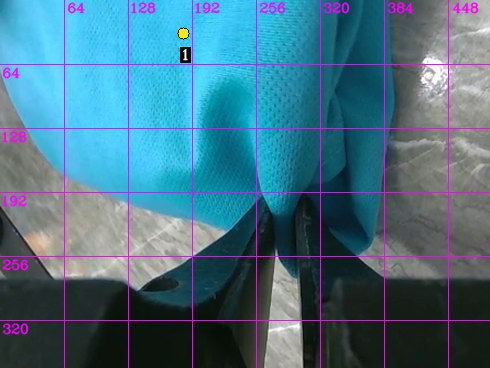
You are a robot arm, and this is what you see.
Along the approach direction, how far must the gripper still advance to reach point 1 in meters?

Approx. 0.040 m

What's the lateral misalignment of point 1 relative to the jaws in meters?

0.034 m to the left

